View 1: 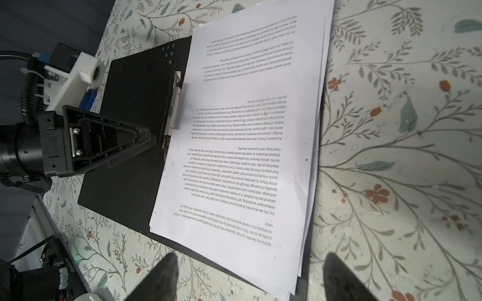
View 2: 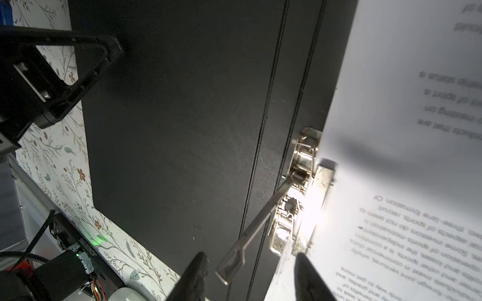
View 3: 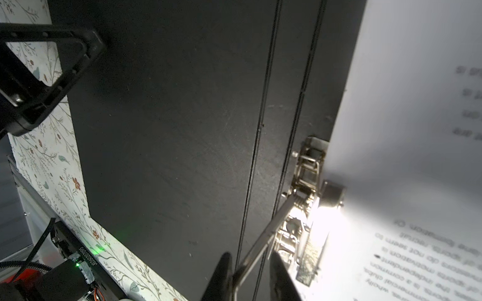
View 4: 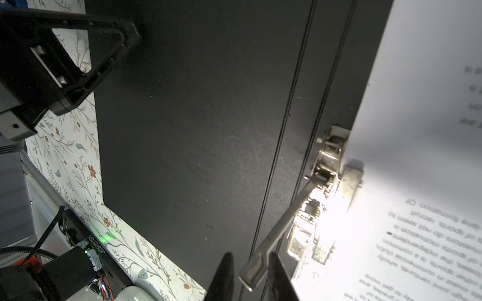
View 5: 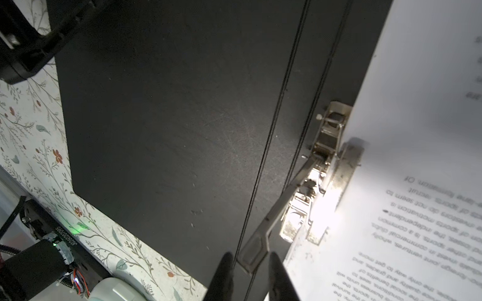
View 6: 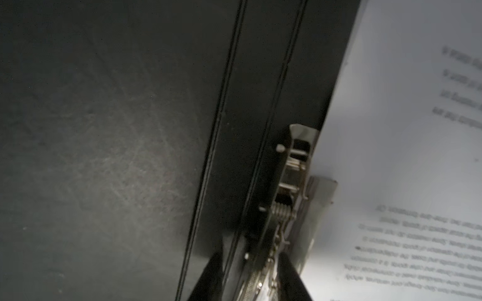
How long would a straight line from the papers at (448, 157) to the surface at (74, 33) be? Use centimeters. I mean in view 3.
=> About 23.3 cm, straight-line.
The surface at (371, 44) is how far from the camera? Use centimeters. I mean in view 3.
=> The camera is 8.0 cm from the surface at (371, 44).
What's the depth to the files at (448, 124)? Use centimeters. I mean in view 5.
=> It's 9.2 cm away.
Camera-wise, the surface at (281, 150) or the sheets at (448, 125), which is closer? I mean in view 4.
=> The sheets at (448, 125).
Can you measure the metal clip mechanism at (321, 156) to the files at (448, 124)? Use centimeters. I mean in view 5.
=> ~5.9 cm
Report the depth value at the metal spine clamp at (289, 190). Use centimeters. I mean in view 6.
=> 8.7 cm.
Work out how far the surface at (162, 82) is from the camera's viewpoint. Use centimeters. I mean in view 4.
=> Roughly 18.9 cm.
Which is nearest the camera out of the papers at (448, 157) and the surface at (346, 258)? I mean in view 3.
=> Should be the papers at (448, 157).
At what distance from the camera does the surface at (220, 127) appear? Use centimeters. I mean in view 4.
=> 16.6 cm from the camera.
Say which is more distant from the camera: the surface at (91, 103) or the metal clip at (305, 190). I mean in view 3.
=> Probably the surface at (91, 103).
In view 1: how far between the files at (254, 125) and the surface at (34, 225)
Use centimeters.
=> About 68.2 cm, straight-line.
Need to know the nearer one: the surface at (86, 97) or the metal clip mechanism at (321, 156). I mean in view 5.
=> The closer one is the metal clip mechanism at (321, 156).
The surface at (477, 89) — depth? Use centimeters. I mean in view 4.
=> Its depth is about 8.3 cm.
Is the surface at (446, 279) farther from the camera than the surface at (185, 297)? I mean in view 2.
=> yes
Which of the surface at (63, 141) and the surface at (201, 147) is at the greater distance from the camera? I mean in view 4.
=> The surface at (63, 141) sits farther back.
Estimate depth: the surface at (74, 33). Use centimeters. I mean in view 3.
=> 15.8 cm or so.
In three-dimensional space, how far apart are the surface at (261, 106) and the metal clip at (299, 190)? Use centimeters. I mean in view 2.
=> 5.7 cm
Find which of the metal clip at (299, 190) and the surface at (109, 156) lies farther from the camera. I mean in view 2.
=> The surface at (109, 156) is more distant.
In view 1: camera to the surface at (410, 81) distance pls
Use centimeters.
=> 17.1 cm from the camera.
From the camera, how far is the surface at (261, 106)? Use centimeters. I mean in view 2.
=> 14.0 cm.
